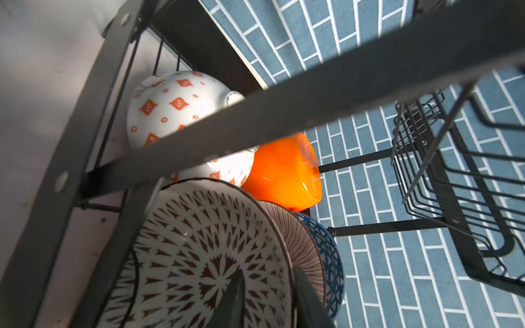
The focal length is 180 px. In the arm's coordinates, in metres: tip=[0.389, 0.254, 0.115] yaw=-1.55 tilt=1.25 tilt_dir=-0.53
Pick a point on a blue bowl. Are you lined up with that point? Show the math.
Blue bowl: pixel (334, 269)
Going straight down, the gripper lands at: (265, 277)
Error right in the picture ~ 0.111 m
Error up in the picture ~ 0.005 m
Picture right, in the arm's axes = (cos(yaw), sin(yaw)) = (cos(-1.55), sin(-1.55)) = (0.021, -1.000)
Picture up, in the arm's axes = (-sin(yaw), cos(yaw)) = (1.000, 0.021)
Move = error right * picture right + error up * picture up = 0.111 * (0.021, -1.000) + 0.005 * (1.000, 0.021) = (0.007, -0.111) m
New position = tip + move = (0.389, 0.254) + (0.007, -0.111) = (0.396, 0.143) m
Length of the move = sqrt(0.007**2 + (-0.111)**2) = 0.111 m
Lined up (within 0.02 m)? 0.111 >= 0.02, so no
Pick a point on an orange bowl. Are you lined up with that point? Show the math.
Orange bowl: pixel (283, 181)
Going straight down, the gripper lands at: (265, 277)
Error right in the picture ~ 0.078 m
Error up in the picture ~ 0.085 m
Picture right, in the arm's axes = (cos(yaw), sin(yaw)) = (cos(-1.55), sin(-1.55)) = (0.021, -1.000)
Picture up, in the arm's axes = (-sin(yaw), cos(yaw)) = (1.000, 0.021)
Move = error right * picture right + error up * picture up = 0.078 * (0.021, -1.000) + 0.085 * (1.000, 0.021) = (0.087, -0.076) m
New position = tip + move = (0.389, 0.254) + (0.087, -0.076) = (0.476, 0.178) m
Length of the move = sqrt(0.087**2 + (-0.076)**2) = 0.116 m
Lined up (within 0.02 m)? 0.116 >= 0.02, so no
